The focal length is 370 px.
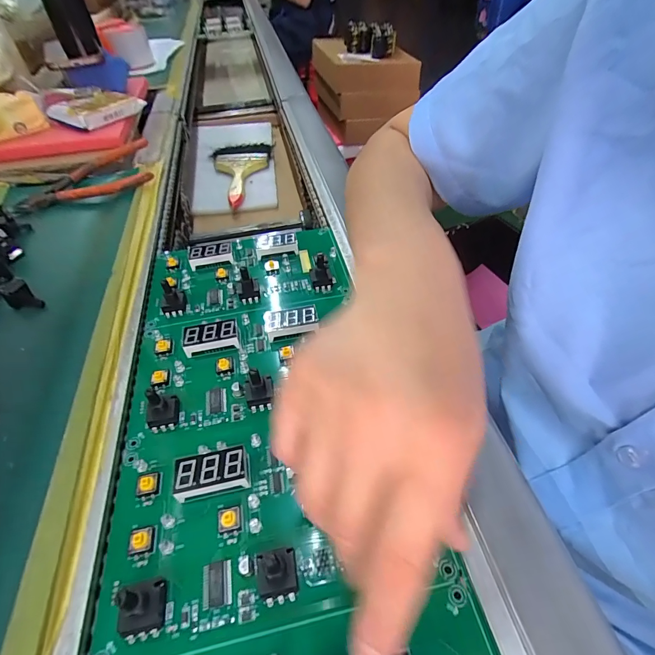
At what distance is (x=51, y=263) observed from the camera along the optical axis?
14.56 inches

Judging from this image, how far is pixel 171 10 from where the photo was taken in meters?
1.685

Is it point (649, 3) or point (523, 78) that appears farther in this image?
point (523, 78)

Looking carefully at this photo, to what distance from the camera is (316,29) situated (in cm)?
211.1

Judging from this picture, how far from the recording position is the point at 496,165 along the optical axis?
23.5 centimetres

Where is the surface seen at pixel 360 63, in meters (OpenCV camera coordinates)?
(0.093, -0.750, 1.058)

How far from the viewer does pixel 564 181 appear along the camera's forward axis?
7.23 inches

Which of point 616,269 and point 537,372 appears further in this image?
point 537,372

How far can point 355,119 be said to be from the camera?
3.644 feet

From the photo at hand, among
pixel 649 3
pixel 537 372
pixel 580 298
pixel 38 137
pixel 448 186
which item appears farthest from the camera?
pixel 38 137

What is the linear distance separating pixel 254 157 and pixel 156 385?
56.1 cm

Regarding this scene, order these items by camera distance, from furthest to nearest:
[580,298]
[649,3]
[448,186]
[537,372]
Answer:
[448,186] → [537,372] → [580,298] → [649,3]

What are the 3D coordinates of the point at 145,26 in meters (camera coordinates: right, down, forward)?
(-0.704, -1.168, 1.444)

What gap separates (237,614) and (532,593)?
130mm

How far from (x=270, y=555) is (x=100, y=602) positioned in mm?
83

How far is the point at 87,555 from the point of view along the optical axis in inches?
7.20

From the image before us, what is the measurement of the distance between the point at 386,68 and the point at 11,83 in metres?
0.925

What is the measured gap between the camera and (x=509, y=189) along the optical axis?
240 mm

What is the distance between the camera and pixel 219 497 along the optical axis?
20.1 centimetres

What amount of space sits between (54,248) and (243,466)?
1.111ft

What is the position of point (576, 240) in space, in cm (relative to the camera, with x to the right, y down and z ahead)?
(12.7, -4.5, 19.1)

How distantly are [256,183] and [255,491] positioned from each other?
56.8cm
